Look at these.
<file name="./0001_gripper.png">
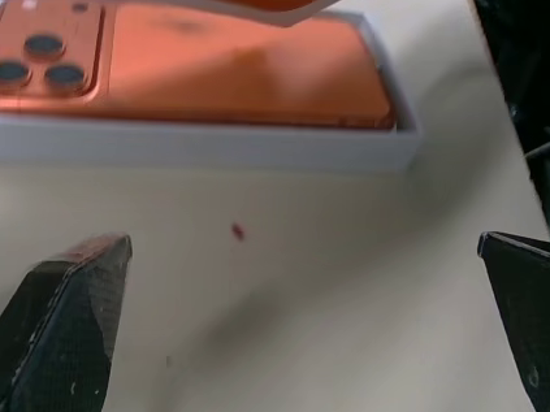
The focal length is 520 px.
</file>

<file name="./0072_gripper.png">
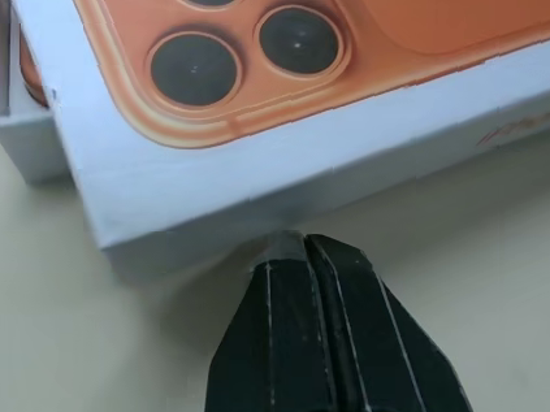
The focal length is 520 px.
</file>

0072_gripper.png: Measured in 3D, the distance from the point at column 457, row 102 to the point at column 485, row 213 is 0.041 m.
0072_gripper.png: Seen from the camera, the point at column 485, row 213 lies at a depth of 0.123 m.
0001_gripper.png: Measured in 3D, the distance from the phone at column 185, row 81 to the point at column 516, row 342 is 0.141 m.
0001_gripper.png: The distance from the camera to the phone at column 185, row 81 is 0.188 m.
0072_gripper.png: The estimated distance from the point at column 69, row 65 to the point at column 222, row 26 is 0.028 m.
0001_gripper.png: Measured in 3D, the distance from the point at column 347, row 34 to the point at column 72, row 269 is 0.193 m.
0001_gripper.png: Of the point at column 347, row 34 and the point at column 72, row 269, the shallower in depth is the point at column 72, row 269.
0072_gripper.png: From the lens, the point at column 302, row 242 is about 0.086 m away.
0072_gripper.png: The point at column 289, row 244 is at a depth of 0.085 m.
